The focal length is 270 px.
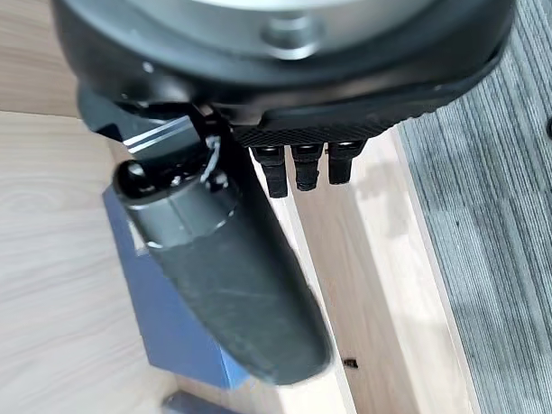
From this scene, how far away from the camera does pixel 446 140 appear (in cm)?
54.7

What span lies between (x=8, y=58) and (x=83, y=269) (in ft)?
0.873

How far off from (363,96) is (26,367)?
0.463 m

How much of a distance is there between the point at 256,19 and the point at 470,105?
0.625m

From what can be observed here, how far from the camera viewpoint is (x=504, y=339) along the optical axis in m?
0.528

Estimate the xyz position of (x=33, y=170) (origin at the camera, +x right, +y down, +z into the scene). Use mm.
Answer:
(-334, -49, 382)

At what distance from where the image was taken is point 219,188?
0.184ft

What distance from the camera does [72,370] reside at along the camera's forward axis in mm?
351

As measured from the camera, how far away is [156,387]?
41.7cm

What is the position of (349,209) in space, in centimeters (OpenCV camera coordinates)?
(15.5, 0.6, 58.2)

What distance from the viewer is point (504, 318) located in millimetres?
525

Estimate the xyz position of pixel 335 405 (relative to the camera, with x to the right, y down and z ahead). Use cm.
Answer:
(5.2, 17.4, 23.6)

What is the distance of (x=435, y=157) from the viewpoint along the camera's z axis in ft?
1.832

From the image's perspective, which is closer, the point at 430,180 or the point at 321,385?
the point at 321,385

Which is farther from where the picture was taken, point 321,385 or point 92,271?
point 92,271

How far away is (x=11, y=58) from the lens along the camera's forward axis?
28.7cm

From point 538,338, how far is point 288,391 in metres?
0.535

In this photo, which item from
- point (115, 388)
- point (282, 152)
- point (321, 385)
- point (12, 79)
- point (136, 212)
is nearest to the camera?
point (136, 212)

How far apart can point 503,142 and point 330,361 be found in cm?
59.6

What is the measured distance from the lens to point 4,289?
32.6cm

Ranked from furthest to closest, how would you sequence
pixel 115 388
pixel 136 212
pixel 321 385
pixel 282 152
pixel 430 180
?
1. pixel 430 180
2. pixel 115 388
3. pixel 321 385
4. pixel 282 152
5. pixel 136 212

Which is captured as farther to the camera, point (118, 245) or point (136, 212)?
point (118, 245)

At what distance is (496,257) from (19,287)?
76.3cm
